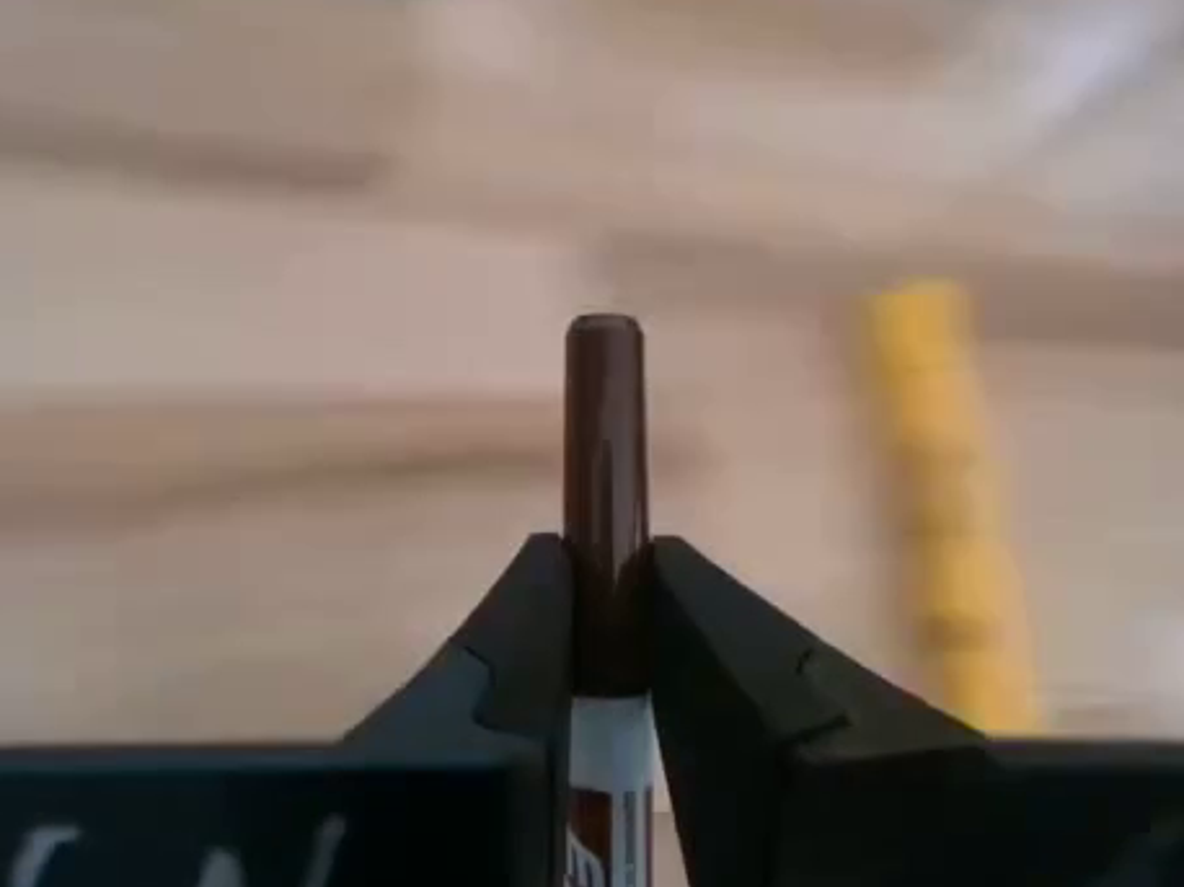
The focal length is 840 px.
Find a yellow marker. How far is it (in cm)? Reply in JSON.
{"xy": [975, 632], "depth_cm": 20.5}
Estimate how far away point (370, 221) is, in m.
0.184
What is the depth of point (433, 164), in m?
0.194
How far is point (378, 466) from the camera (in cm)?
17.2
